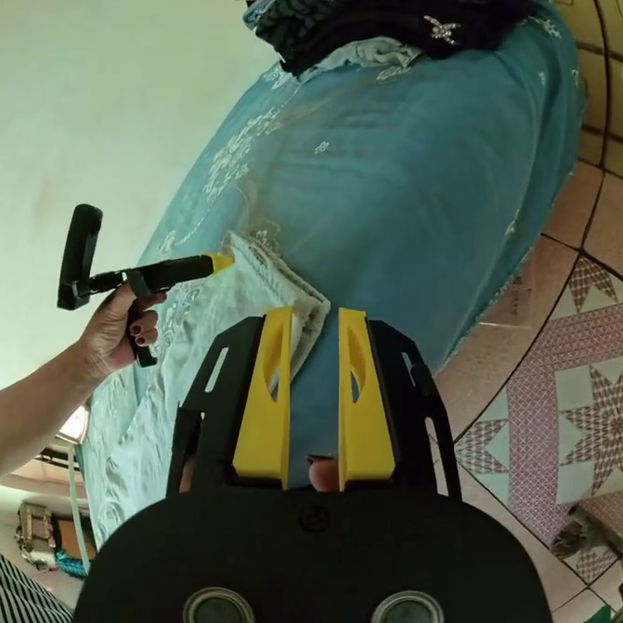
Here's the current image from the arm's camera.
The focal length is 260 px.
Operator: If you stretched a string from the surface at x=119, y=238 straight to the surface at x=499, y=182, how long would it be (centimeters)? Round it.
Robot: 137 centimeters
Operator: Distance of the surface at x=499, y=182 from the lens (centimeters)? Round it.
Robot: 25 centimeters
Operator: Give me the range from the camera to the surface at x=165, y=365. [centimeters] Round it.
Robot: 49 centimeters
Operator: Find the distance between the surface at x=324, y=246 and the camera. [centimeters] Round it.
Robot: 30 centimeters
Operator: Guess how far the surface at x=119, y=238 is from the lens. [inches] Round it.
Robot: 39 inches
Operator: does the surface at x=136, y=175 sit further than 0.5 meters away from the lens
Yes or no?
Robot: yes
